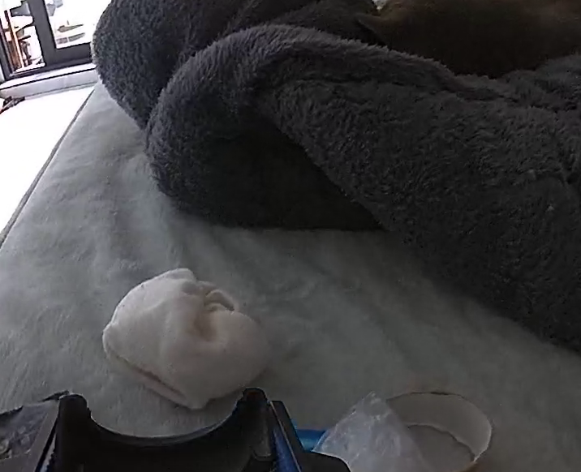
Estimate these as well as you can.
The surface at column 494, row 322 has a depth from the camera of 26.5 centimeters.
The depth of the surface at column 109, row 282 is 27.0 centimeters.
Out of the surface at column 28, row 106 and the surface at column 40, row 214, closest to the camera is the surface at column 40, row 214.
